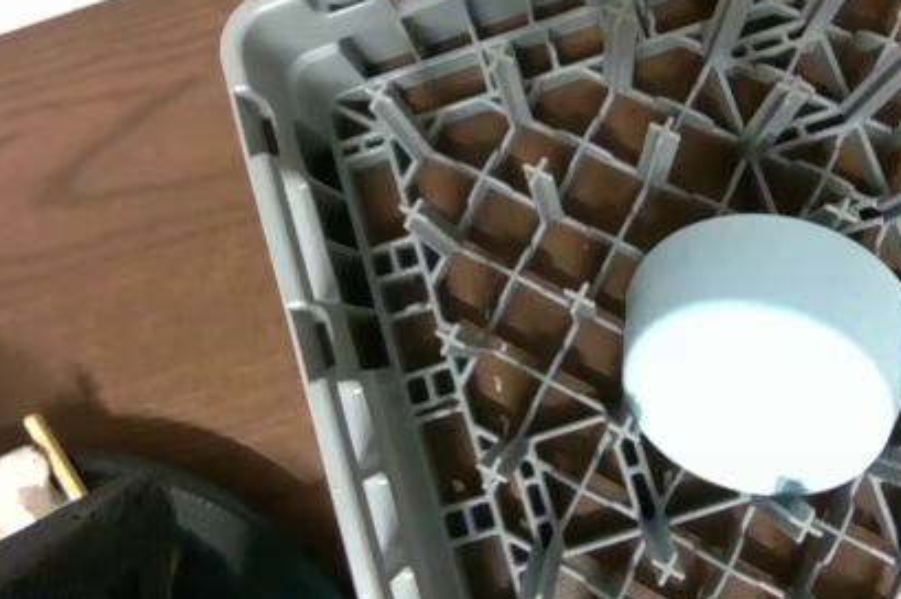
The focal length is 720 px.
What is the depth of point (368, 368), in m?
0.342
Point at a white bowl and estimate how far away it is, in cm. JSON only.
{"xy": [772, 351], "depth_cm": 24.9}
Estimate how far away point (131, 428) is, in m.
0.382
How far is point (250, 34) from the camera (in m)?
0.301
